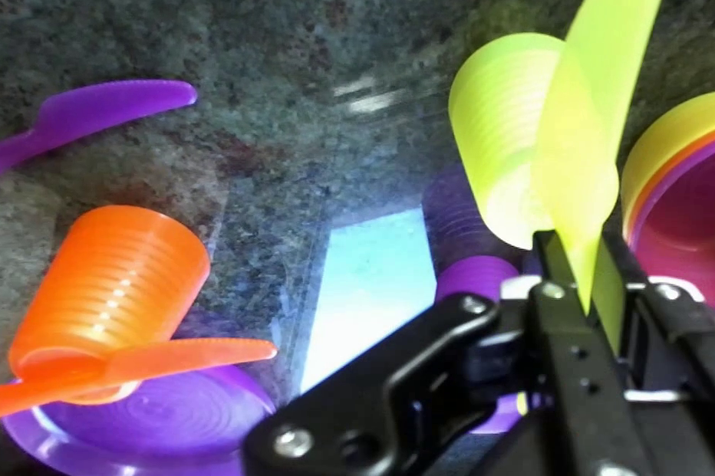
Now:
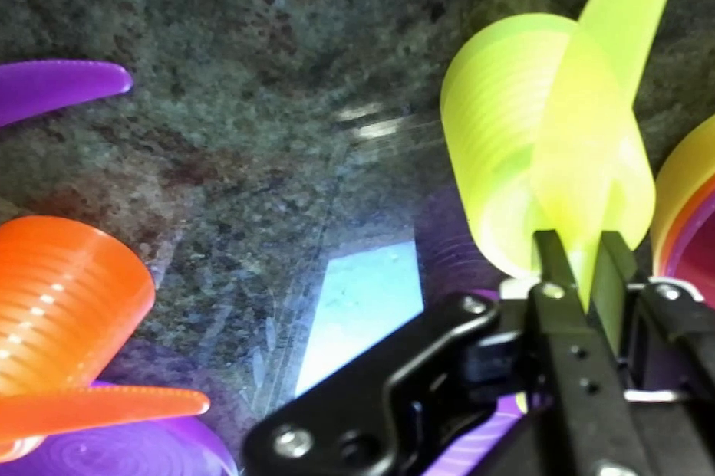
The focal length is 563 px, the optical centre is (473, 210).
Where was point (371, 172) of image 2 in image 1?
[392, 162]
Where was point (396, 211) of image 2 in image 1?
[412, 194]
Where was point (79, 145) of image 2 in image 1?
[151, 147]
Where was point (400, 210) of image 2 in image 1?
[416, 192]
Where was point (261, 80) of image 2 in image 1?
[302, 91]
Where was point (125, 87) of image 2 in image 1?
[191, 100]
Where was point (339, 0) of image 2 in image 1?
[366, 27]
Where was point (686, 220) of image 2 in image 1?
[648, 195]
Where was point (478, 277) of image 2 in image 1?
[481, 246]
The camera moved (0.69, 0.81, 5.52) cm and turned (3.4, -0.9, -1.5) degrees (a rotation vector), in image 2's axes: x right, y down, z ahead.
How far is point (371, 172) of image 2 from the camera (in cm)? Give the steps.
Same point in image 1: (392, 162)
Lens distortion: small
With the camera's turn undone = (392, 162) rotated by (-3.4, 0.9, 1.5) degrees = (402, 194)
Disparity in x = 402 − 371 = 31 px
Pixels from centre = 402 − 473 = -71 px
Depth = (focal length × move right − pixels from centre × move ahead) / disparity = (563 × 0.69 − (-71) × 5.52) / 31 = (388.47 − (-391.92)) / 31 = 780.39 / 31 = 25.2 cm
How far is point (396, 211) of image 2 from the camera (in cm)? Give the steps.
Same point in image 1: (412, 194)
Lens distortion: small
With the camera's turn undone = (412, 194) rotated by (-3.4, 0.9, 1.5) degrees = (421, 226)
Disparity in x = 421 − 396 = 25 px
Pixels from centre = 421 − 473 = -52 px
Depth = (focal length × move right − pixels from centre × move ahead) / disparity = (563 × 0.69 − (-52) × 5.52) / 25 = (388.47 − (-287.04)) / 25 = 675.51 / 25 = 27.0 cm
